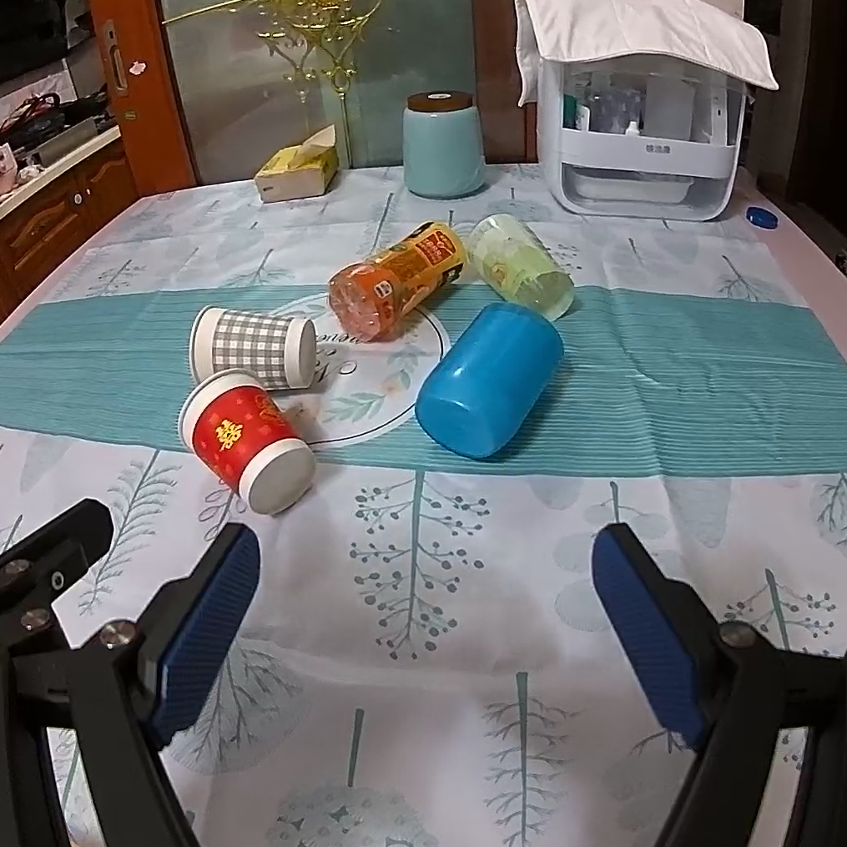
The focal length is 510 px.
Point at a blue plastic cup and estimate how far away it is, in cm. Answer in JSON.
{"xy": [491, 380], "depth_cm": 31.4}
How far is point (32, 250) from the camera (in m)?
1.195
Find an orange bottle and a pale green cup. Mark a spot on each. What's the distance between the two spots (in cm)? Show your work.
Orange bottle: at (396, 289), depth ≈ 41.2 cm
Pale green cup: at (521, 264), depth ≈ 41.4 cm
Offset in the image plane ≈ 10.6 cm
Depth offset = 41.4 − 41.2 = 0.2 cm
Straight-line distance = √(offset in the image plane² + depth offset²) = √(10.6² + 0.2²) = 10.6 cm
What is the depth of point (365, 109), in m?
0.745
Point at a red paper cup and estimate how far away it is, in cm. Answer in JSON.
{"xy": [247, 441], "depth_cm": 28.7}
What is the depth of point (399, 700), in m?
0.225
